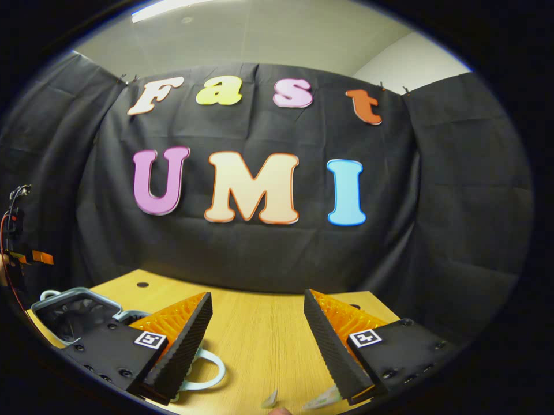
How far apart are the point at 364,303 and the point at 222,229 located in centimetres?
68.8

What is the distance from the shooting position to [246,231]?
698 millimetres

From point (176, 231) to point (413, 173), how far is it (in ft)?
3.953

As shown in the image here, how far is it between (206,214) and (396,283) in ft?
3.424

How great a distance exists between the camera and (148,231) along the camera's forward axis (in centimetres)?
64.9

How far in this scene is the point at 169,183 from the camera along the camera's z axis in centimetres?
65.3

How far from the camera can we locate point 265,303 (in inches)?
24.20

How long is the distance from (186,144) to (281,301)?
0.845m

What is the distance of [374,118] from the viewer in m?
0.792

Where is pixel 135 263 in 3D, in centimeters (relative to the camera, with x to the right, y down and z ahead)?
(-67.0, 30.6, 65.4)

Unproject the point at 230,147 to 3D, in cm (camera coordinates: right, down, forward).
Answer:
(-18.9, -28.7, 71.3)

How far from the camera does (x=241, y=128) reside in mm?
726

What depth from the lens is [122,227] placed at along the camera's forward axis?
63.3 centimetres

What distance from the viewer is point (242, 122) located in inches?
28.66

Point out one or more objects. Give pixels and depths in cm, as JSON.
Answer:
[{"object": "bare wooden table", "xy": [259, 339], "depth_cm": 39.9}]
